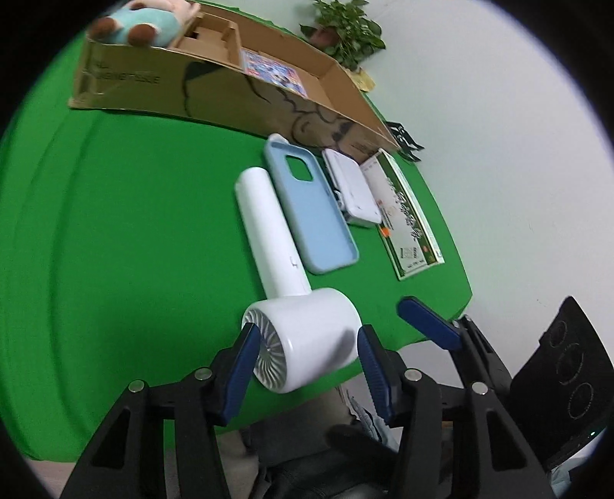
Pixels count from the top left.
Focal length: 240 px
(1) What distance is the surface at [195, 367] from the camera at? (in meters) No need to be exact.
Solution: 0.12 m.
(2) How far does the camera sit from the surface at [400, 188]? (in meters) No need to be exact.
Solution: 0.28 m.
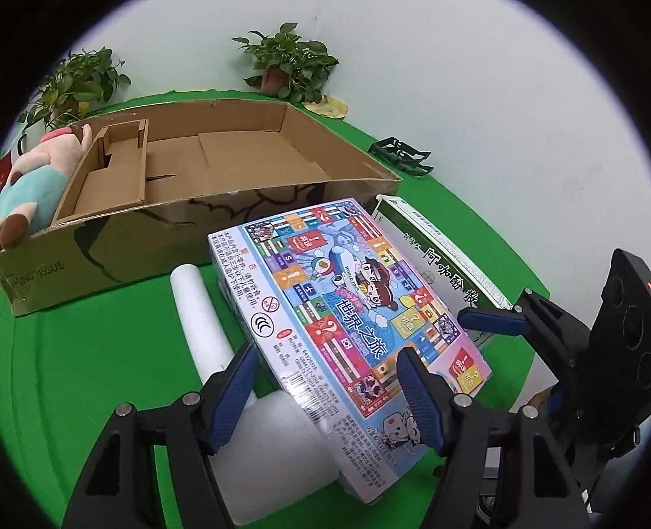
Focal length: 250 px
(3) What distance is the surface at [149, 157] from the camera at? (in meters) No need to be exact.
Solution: 0.27 m.
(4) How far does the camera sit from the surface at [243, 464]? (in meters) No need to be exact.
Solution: 0.08 m.
